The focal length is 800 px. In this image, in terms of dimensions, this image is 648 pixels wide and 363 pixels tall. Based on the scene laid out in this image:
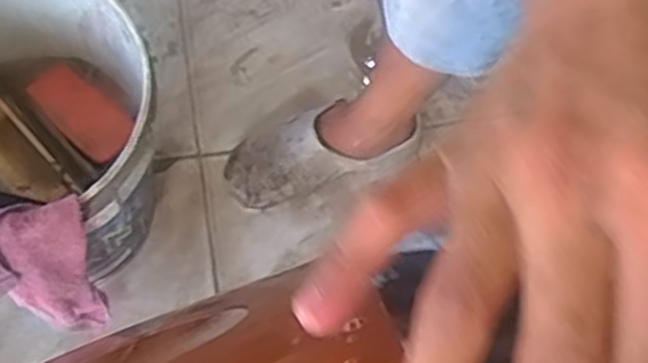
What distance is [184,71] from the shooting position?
3.814 feet

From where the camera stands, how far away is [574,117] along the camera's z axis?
20.7cm

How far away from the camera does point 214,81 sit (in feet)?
3.818

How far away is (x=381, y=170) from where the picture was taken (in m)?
1.105

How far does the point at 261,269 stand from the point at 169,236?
13.1cm

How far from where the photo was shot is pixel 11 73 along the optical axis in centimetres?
98.0

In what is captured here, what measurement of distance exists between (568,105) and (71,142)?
80.3 cm

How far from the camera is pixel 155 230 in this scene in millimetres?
1072

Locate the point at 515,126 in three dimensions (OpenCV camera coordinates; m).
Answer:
(0.051, -0.015, 0.221)

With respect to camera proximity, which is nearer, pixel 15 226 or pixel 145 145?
pixel 15 226

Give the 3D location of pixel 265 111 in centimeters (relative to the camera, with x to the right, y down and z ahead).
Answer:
(-8.5, -10.2, 115.7)

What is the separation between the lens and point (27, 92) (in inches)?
37.24

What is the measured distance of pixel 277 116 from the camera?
1162 mm

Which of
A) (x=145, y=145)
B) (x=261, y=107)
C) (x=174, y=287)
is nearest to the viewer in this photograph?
(x=145, y=145)

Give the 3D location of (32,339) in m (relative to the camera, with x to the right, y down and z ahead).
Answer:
(-0.380, 0.207, 1.031)

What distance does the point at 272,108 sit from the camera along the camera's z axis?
1162 mm

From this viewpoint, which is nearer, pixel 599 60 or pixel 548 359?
pixel 548 359

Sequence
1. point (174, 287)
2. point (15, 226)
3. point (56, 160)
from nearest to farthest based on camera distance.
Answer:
point (15, 226) < point (56, 160) < point (174, 287)

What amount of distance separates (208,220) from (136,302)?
0.147 meters

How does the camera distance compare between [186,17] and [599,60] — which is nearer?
[599,60]

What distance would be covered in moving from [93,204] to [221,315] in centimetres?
42.9

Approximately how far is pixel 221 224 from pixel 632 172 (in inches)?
36.39

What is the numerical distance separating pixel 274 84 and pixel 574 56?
0.966 m
